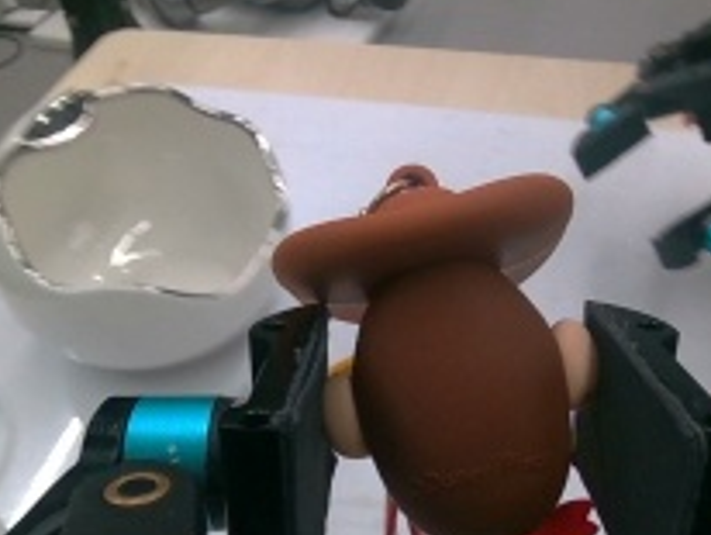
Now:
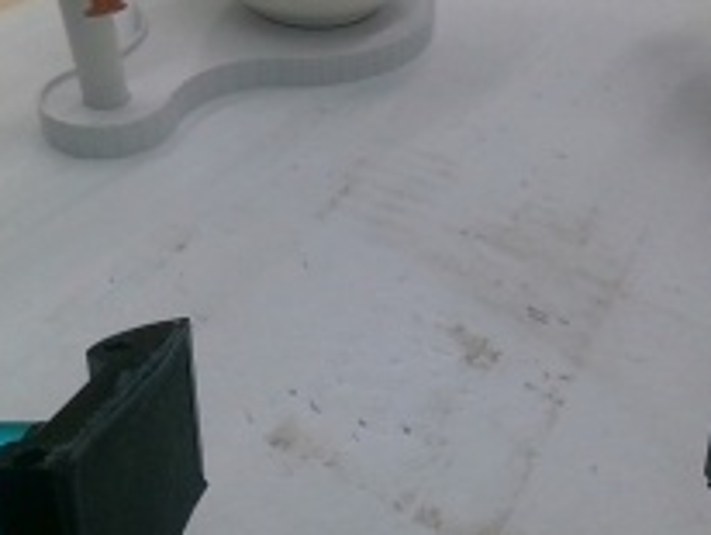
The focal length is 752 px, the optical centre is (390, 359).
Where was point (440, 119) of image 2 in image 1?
hidden
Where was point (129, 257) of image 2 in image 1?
out of view
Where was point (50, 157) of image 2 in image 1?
out of view
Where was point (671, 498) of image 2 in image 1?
out of view
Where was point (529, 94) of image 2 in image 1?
hidden
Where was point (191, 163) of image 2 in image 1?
out of view
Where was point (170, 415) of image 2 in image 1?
on the gripper
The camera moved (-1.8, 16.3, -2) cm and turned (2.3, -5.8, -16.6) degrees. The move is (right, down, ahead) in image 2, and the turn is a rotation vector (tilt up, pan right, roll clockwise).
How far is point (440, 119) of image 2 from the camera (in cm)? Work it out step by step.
Match in image 1: hidden, so can't triangulate
Depth by eye: about 36.8 cm
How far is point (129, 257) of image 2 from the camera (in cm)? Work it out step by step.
Match in image 1: out of view, so can't triangulate
Depth by eye: about 28.3 cm
